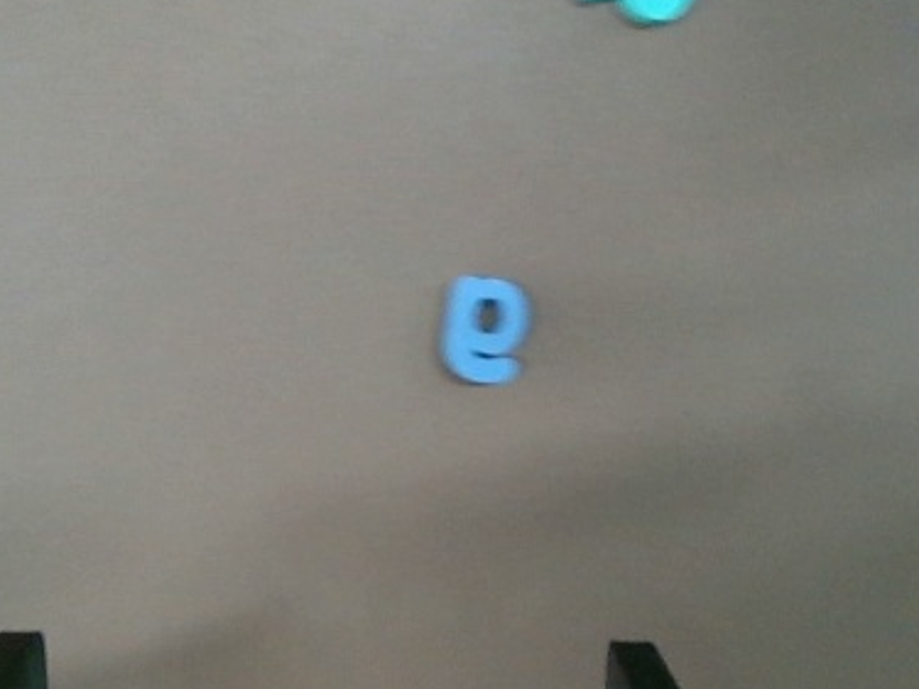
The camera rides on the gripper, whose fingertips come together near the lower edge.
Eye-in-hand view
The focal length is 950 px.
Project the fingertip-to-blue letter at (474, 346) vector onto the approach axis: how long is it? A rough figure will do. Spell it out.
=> Fourteen centimetres
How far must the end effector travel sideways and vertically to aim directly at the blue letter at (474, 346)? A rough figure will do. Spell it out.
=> Four centimetres to the right, then four centimetres up
